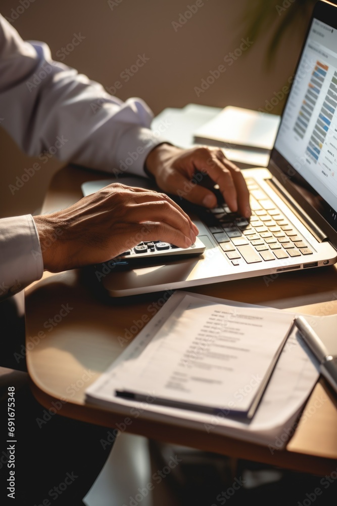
Work out how far the document at (221,420) is from the camera's viewpoint. A rough figure will do. Tell me briefly.
58 cm, roughly.
What's the distance to the white notebook at (240,129) from the camera position? A rough figure will do. Tell me briefly.
Somewhere near 125 cm.
Which is farther out, the spot at (269,261) or the spot at (305,72)? Tell me briefly.
Looks like the spot at (305,72).
